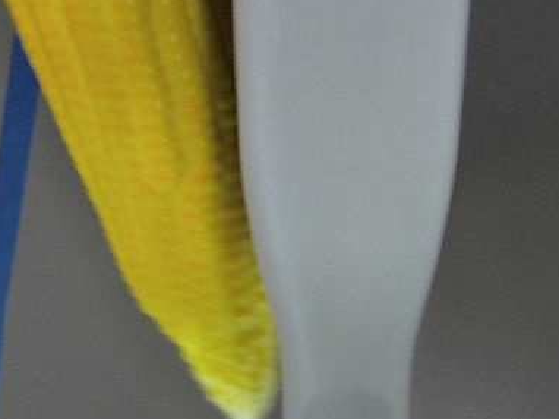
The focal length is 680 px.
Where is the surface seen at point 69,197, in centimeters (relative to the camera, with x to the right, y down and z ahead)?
(-6.2, -0.4, 20.1)

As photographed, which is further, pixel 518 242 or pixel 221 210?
pixel 518 242

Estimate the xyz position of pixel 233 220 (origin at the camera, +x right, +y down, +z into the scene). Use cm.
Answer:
(-1.0, 0.2, 14.4)

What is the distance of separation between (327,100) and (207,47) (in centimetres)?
4.6

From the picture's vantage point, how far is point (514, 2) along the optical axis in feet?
0.534

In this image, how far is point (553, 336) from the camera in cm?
18.2

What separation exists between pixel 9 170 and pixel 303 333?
12.8 cm

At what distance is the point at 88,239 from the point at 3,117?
44 mm

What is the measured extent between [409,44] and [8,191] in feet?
0.477

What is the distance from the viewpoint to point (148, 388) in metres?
0.212

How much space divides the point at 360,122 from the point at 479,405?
0.388 feet

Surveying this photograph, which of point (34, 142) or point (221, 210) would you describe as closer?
point (221, 210)

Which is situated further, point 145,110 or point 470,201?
point 470,201

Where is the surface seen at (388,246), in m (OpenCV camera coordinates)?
(0.018, 0.006, 0.109)

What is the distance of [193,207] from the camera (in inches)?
5.68

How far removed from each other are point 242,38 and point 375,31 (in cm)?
2.1

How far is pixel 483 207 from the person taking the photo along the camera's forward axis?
177 millimetres

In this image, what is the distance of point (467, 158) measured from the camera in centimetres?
17.5

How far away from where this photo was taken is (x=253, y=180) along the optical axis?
110 millimetres

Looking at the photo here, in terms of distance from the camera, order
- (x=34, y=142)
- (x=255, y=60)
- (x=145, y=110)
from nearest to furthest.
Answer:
1. (x=255, y=60)
2. (x=145, y=110)
3. (x=34, y=142)

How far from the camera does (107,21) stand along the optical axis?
0.138 meters

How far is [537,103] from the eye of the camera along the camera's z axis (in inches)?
6.61

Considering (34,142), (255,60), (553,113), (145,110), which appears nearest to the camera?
(255,60)
